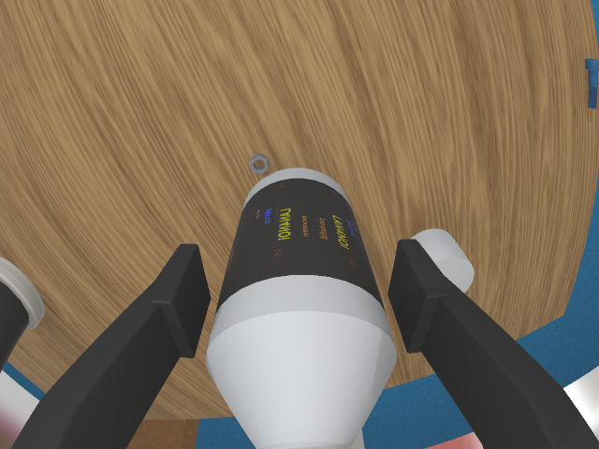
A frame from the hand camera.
What lateral correction lines the TCP up with the bolt at pixel (592,81)? Answer in inches.
7.9 in to the right
How far must the end effector travel sideways and vertically to aim directly at the nut at pixel (258,168)? Answer in inches.
0.8 in to the left and 0.6 in up
Which side of the fingers is the spot at (138,238) on, and how far over? Answer in inches.
4.3 in to the left
Current distance from fingertips to the bottle at pixel (299,318)? Answer in inches.
~1.2 in
